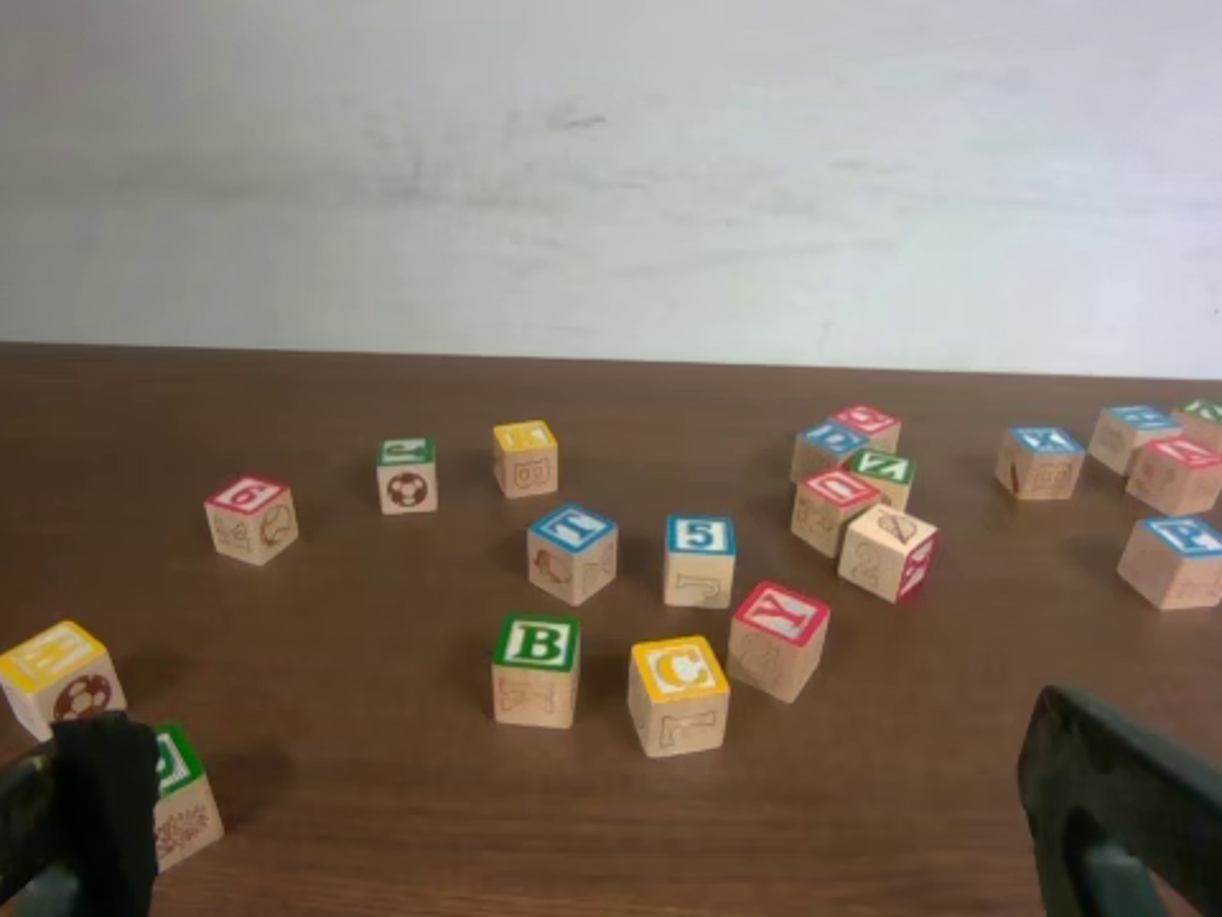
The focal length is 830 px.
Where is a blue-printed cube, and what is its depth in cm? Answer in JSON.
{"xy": [1182, 559], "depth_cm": 36.5}
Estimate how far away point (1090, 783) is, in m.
0.078
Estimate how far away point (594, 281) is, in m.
0.604
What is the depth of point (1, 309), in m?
0.660
